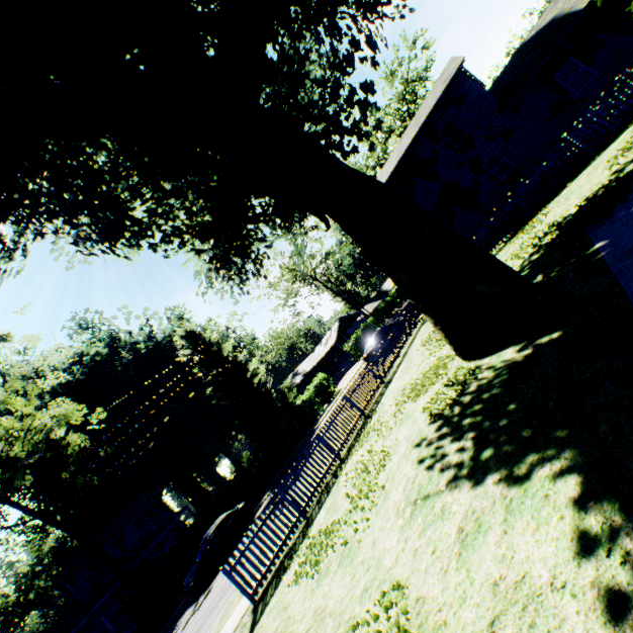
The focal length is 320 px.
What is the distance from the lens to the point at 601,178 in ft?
33.6

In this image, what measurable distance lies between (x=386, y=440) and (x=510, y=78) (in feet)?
74.8

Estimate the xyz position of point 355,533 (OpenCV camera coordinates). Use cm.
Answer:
(79, 440, 658)

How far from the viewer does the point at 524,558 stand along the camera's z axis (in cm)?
314

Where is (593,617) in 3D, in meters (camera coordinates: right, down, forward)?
(2.00, 2.18, 2.36)

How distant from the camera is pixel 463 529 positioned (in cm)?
411

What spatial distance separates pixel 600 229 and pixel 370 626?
8.91 metres

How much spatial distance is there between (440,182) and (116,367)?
151 feet

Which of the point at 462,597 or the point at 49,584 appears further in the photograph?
the point at 49,584

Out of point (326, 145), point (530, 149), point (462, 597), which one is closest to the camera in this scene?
point (462, 597)

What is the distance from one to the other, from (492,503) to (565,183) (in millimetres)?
15735

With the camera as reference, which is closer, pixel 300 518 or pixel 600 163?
pixel 300 518

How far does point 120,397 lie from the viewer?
43240 millimetres

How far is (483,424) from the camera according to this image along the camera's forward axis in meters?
5.52

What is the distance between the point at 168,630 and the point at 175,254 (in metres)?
18.9

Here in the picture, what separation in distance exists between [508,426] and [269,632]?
21.0 feet

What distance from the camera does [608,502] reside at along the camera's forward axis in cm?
286

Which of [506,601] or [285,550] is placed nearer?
[506,601]

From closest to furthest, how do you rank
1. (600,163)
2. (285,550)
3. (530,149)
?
(285,550), (600,163), (530,149)

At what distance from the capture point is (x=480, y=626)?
3011mm

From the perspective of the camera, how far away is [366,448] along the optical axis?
10.4m

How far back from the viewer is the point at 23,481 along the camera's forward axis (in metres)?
19.7

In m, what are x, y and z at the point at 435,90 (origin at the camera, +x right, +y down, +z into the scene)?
(8.03, -15.28, 21.88)
